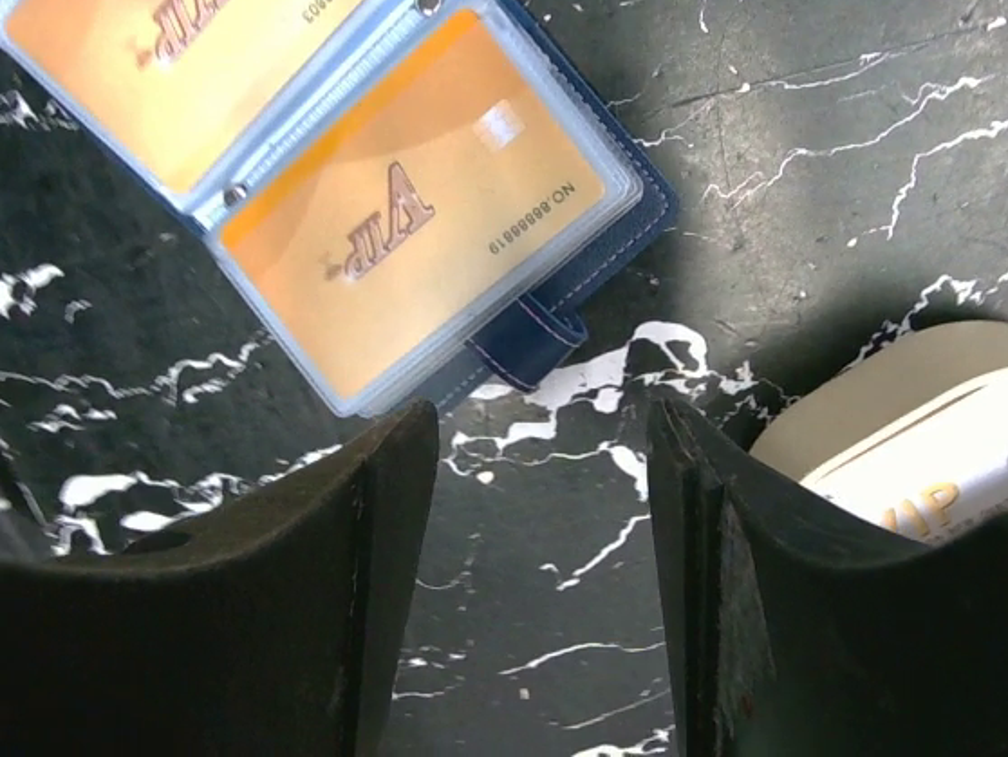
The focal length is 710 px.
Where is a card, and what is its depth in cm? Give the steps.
Pixel: (452, 174)
Edges: (277, 316), (539, 97)
Size in the image = √((539 - 277)² + (316 - 97)²) = 341 px
Physical size ≈ 8.5 cm
Distance = focal length × physical size / size in the image = 710 × 8.5 / 341 = 17.7 cm
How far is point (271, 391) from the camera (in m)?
0.205
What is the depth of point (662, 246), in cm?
18.5
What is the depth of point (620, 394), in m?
0.198
